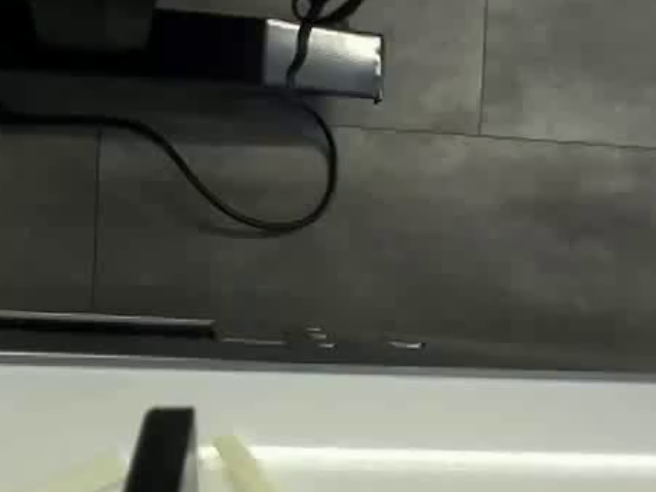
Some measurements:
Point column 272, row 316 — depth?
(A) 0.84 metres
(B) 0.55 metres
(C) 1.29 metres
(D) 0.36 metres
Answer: C
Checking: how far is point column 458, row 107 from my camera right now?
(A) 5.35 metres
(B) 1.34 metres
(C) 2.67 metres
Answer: B
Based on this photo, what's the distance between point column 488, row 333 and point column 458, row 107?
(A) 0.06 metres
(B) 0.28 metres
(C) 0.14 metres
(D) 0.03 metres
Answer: B
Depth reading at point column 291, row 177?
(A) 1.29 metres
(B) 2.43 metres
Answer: A
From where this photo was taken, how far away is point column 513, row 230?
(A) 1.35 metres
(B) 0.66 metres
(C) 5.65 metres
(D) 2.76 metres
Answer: A
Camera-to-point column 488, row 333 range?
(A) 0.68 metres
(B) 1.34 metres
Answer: B
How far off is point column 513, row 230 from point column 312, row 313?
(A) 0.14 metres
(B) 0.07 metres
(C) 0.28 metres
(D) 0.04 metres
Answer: C
